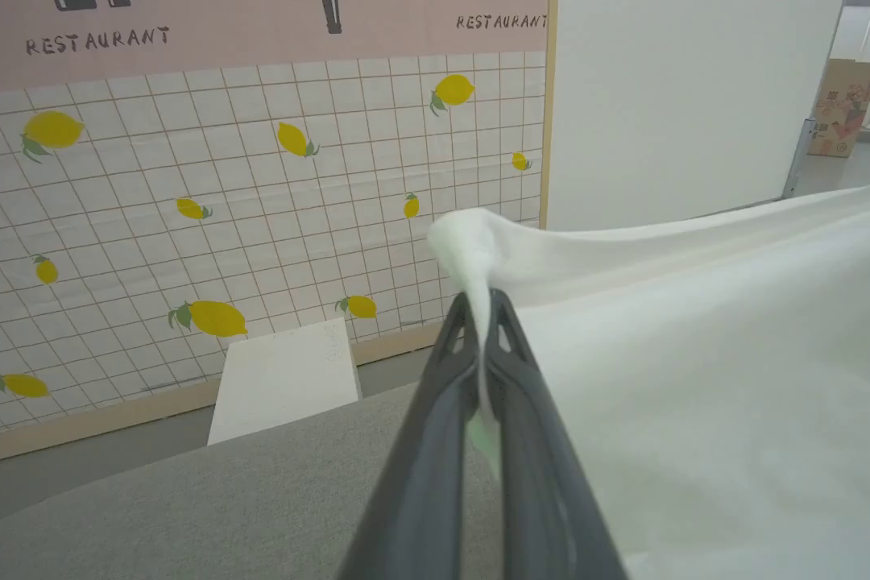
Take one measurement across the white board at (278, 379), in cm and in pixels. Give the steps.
Physical size ≈ 22.8 cm
Edges: (218, 394), (352, 362)
Size in the image = √((352 − 218)² + (394 − 362)²) = 138 px
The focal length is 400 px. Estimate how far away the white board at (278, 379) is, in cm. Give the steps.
Distance = focal length × physical size / size in the image = 400 × 22.8 / 138 = 66.1 cm
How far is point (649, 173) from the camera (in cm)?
118.4
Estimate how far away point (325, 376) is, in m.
0.691
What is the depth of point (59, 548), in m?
0.248
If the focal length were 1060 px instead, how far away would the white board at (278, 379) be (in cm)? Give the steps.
Distance = focal length × physical size / size in the image = 1060 × 22.8 / 138 = 175.1 cm
